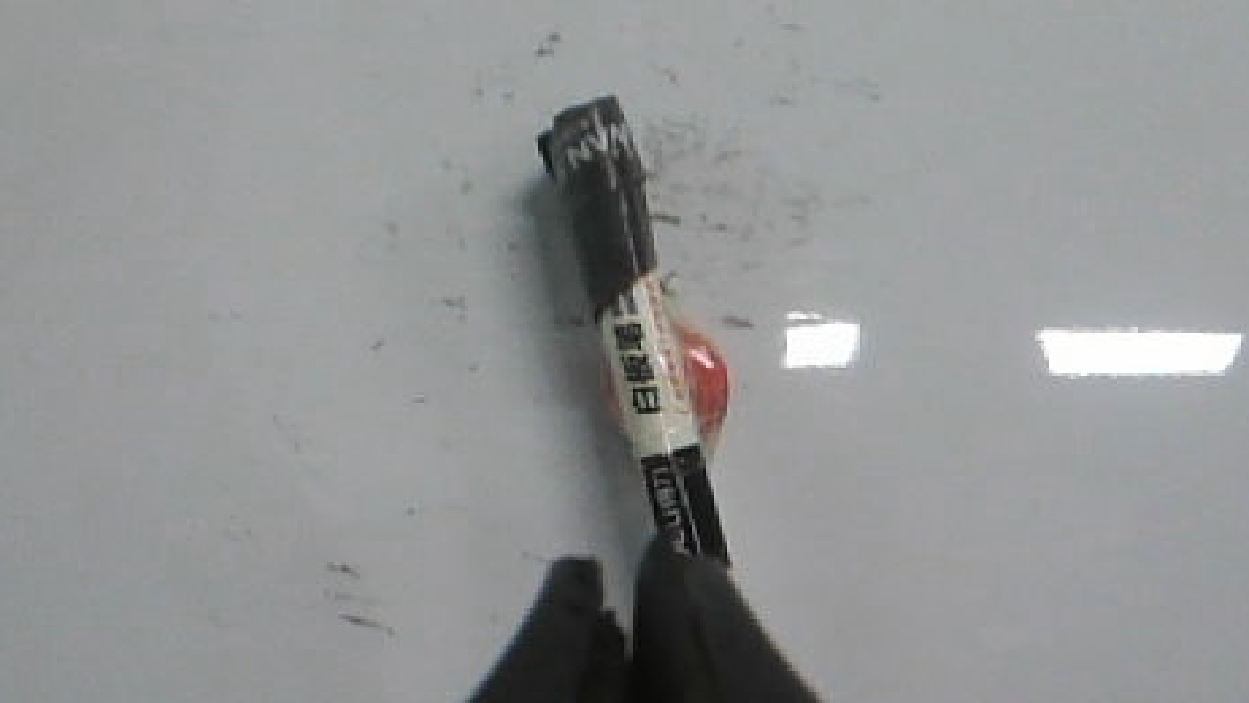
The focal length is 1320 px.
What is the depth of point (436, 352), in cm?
31.5
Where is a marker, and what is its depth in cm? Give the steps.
Location: (590, 155)
Opposite edges: (605, 348), (675, 326)
Size in pixels = √((675 − 605)² + (348 − 326)²) = 73 px
Real size ≈ 1.6 cm
Distance = focal length × real size / size in pixels = 1320 × 1.6 / 73 = 28.9 cm
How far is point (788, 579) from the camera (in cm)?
31.1
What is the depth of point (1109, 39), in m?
0.315
